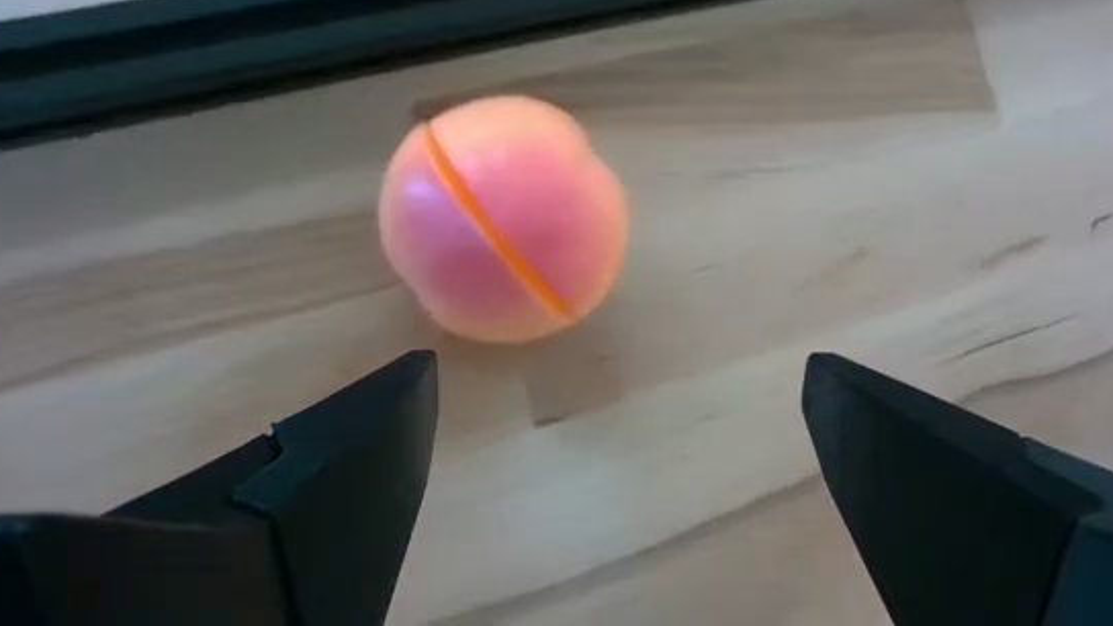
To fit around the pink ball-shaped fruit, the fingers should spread 2 in.
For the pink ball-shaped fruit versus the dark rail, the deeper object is the dark rail.
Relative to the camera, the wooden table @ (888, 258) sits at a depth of 8 in.
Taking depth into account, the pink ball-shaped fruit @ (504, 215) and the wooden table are 5 in apart.
